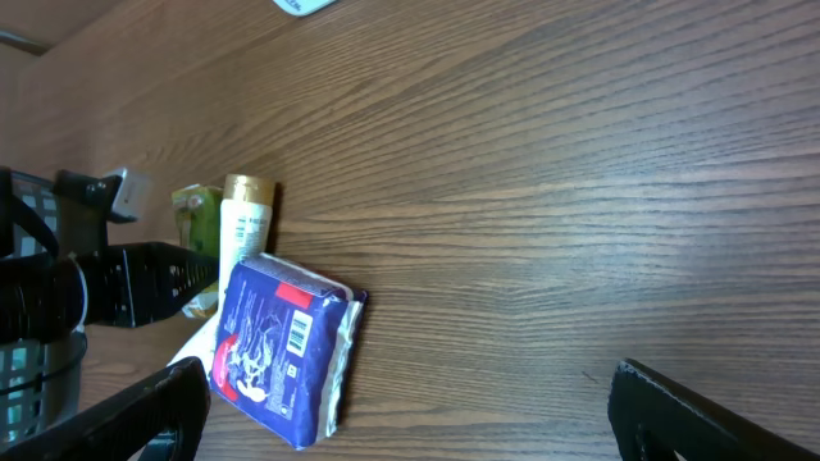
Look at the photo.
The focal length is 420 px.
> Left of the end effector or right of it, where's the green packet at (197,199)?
left
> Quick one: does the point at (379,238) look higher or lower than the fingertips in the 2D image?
higher
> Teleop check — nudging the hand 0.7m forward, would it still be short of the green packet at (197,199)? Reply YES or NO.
NO
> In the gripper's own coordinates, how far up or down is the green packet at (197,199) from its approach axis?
down 0.078m
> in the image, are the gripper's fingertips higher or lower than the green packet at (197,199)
lower
